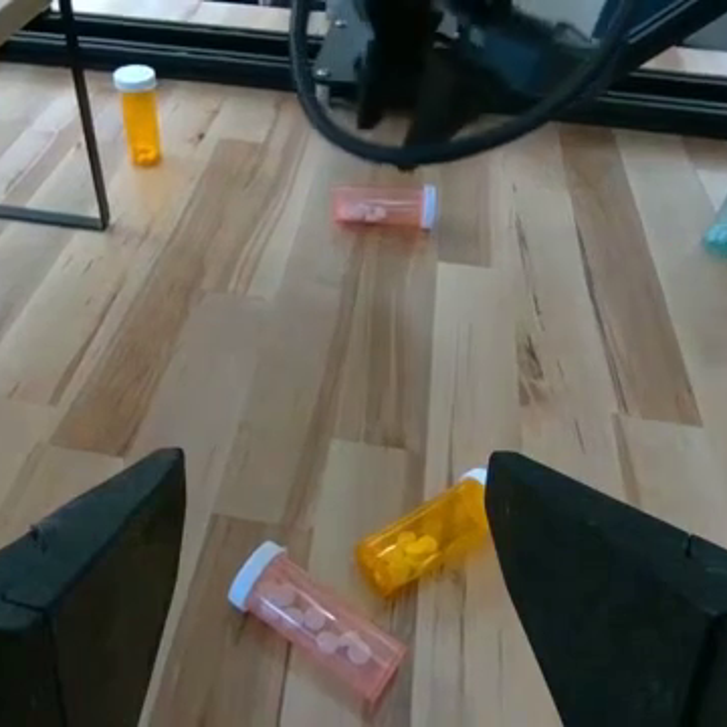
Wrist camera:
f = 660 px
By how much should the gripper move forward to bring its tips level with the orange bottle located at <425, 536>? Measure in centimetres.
12.8 cm
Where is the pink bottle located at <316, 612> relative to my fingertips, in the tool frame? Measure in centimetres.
left: 0.1 cm, down: 10.9 cm, forward: 9.6 cm
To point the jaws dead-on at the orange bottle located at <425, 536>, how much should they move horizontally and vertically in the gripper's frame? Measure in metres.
right: 0.044 m, down: 0.097 m
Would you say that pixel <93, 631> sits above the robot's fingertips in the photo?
no
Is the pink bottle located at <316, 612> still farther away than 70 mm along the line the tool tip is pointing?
yes
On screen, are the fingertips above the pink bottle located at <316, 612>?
yes
